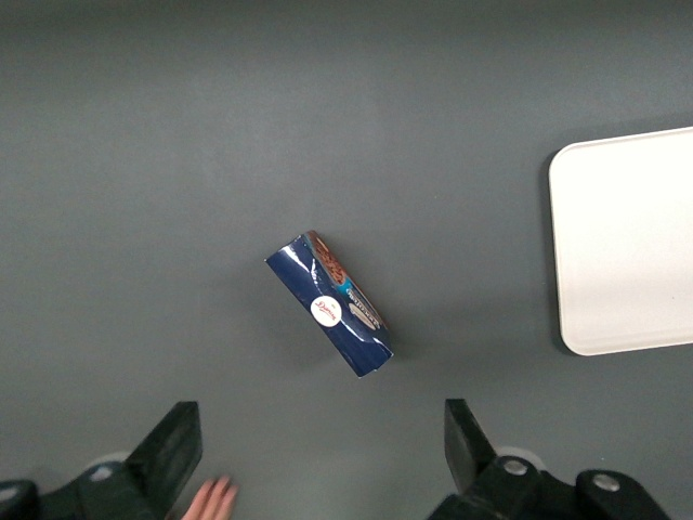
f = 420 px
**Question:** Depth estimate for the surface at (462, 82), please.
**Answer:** Roughly 0.179 m.

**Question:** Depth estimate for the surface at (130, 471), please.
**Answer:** Roughly 0.109 m.

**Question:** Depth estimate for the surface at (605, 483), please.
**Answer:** Roughly 0.092 m.

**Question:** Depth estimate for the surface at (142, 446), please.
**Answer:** Roughly 0.119 m.

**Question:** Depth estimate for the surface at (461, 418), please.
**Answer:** Roughly 0.133 m.

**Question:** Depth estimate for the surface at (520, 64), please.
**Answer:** Roughly 0.177 m.

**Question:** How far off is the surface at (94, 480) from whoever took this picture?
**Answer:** Looks like 0.102 m.

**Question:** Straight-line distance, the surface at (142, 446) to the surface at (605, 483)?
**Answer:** They're about 0.119 m apart.

